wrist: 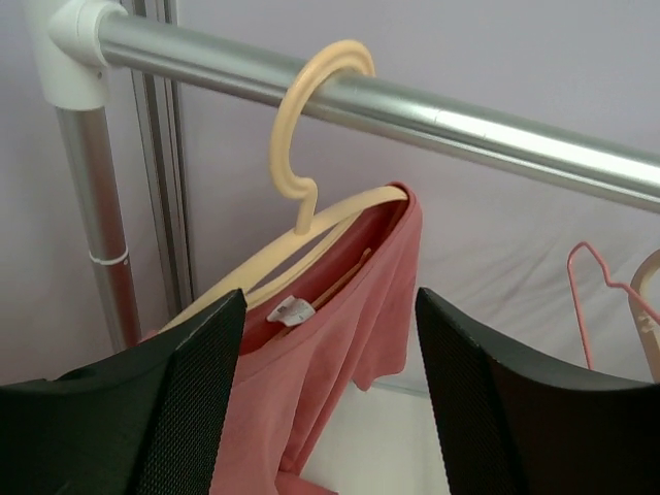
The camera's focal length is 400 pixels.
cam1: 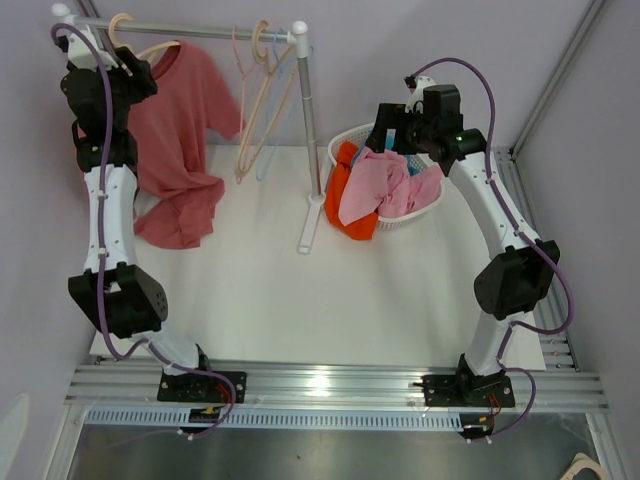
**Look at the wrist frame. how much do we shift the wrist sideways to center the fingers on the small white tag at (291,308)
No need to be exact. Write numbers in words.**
left two centimetres

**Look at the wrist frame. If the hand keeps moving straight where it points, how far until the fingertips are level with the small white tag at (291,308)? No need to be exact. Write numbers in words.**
four centimetres

